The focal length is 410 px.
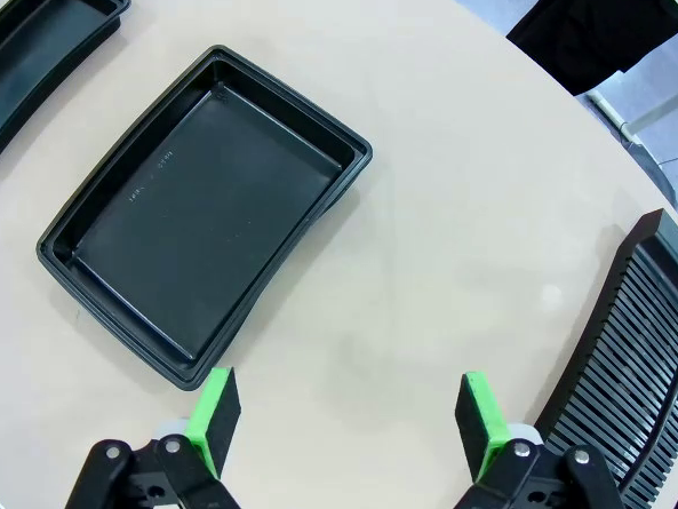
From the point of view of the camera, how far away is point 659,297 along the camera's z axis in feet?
0.929

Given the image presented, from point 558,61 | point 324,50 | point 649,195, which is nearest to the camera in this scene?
point 324,50

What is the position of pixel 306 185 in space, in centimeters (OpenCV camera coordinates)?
(-2.2, -4.6, 27.5)

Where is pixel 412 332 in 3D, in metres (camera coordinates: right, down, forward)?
(0.049, 0.052, 0.268)

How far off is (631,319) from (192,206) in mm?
349

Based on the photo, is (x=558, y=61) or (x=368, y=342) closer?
(x=368, y=342)

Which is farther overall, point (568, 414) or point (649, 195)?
point (649, 195)

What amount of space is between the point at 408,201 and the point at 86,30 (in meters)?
0.314

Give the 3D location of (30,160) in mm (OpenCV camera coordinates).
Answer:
(-239, -74, 248)

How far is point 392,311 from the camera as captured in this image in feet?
0.880

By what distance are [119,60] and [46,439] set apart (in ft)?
0.967

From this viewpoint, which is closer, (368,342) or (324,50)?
(368,342)

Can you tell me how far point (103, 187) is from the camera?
0.767 ft

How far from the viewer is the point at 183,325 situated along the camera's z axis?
0.807ft

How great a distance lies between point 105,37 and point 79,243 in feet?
0.583

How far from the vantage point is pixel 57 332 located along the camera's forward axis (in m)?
0.232

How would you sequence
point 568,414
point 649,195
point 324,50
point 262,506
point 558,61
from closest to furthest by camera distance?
point 262,506 → point 568,414 → point 324,50 → point 649,195 → point 558,61

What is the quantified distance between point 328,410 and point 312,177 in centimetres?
15.5

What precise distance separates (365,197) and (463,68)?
0.503 feet

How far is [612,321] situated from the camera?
27.1 cm

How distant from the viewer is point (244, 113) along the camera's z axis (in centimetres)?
27.8

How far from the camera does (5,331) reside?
224 millimetres

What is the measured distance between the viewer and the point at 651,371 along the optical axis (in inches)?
10.63
